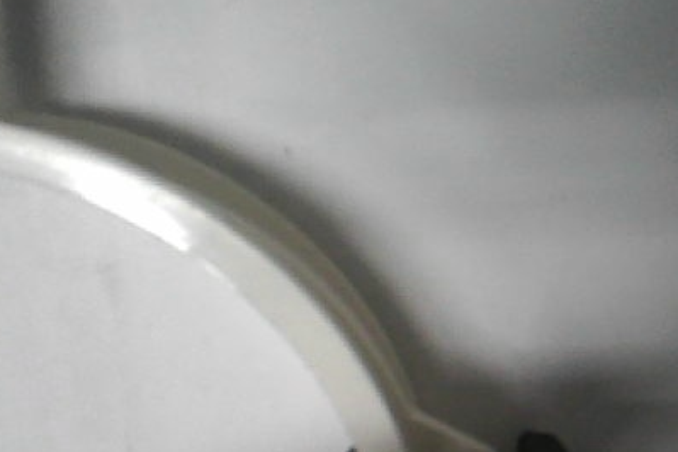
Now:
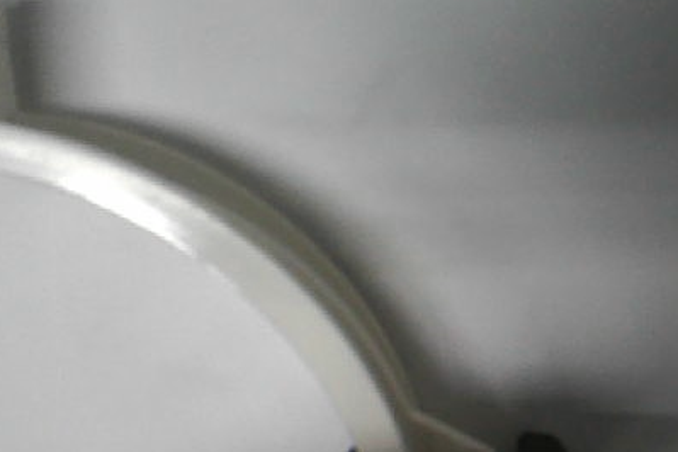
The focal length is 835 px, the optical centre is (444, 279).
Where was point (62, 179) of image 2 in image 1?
moved
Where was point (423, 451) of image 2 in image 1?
on the gripper
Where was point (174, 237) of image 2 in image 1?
moved
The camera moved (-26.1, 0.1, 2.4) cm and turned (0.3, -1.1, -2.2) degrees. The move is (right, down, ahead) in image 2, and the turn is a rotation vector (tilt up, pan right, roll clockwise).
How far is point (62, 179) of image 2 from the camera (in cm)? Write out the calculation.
Match in image 1: it moved, so can't triangulate
Depth by eye: about 9.7 cm
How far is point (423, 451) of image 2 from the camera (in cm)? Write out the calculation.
Match in image 1: it moves with the camera, so can't triangulate
Depth by eye: about 10.7 cm
